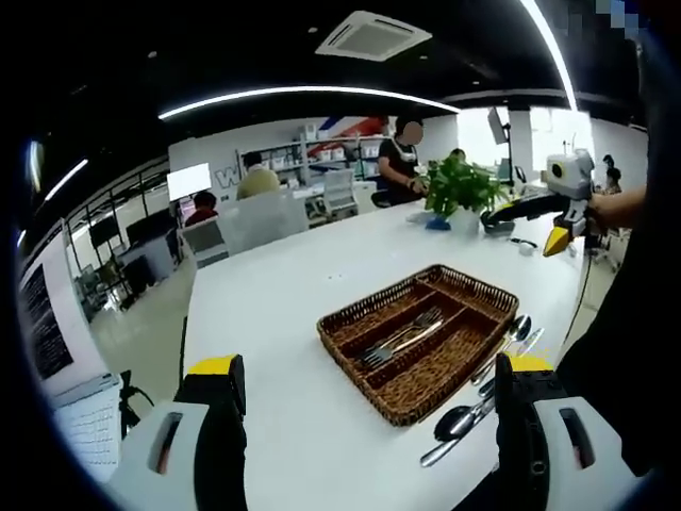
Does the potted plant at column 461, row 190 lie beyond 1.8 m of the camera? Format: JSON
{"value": false}

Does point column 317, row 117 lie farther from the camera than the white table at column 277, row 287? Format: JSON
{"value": true}

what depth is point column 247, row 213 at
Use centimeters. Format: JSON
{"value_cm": 107.2}

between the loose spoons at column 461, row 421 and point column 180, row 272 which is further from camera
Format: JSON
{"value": "point column 180, row 272"}

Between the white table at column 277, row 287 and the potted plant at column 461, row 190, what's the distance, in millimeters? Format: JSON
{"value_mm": 738}

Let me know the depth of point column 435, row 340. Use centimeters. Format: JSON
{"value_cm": 36.7}

